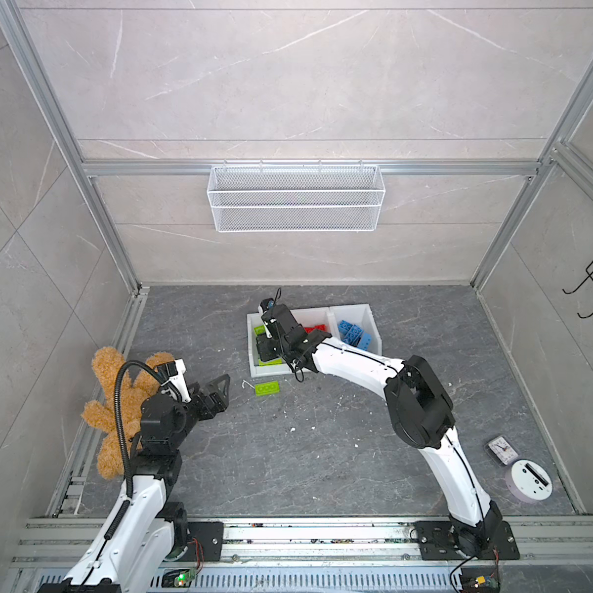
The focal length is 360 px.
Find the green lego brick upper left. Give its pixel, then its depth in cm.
(273, 387), 97.8 cm
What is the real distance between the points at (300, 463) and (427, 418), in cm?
39.1
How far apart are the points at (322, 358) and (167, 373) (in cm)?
31.3
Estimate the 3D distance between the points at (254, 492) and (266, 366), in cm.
31.3
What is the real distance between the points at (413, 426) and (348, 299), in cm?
67.7
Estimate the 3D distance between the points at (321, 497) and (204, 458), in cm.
29.0
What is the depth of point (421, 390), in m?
0.62
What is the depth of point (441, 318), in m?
1.15
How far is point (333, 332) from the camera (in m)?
1.01
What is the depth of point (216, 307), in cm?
117.1
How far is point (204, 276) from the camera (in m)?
1.25
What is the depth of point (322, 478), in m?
0.84
